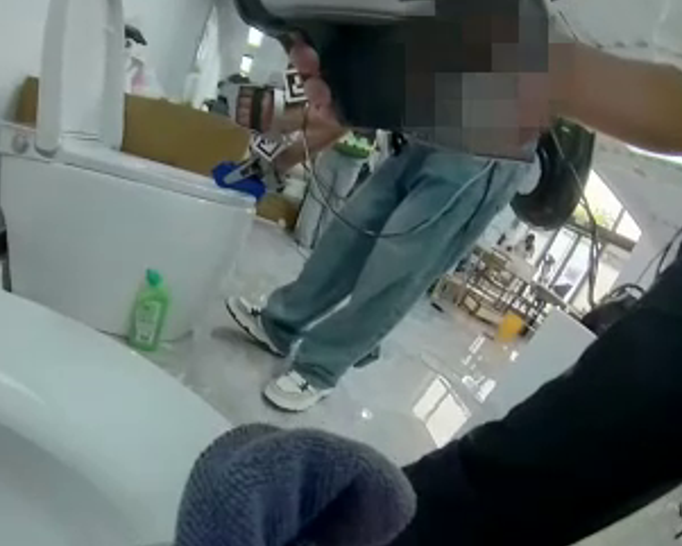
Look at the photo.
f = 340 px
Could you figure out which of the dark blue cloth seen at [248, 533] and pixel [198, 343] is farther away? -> pixel [198, 343]
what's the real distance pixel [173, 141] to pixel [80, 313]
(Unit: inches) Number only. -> 24.5
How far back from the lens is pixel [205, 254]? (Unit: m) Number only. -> 0.810
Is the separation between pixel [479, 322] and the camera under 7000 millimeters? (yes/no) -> Yes
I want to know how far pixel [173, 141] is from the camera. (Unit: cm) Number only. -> 102.3
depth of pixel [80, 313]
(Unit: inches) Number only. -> 28.6
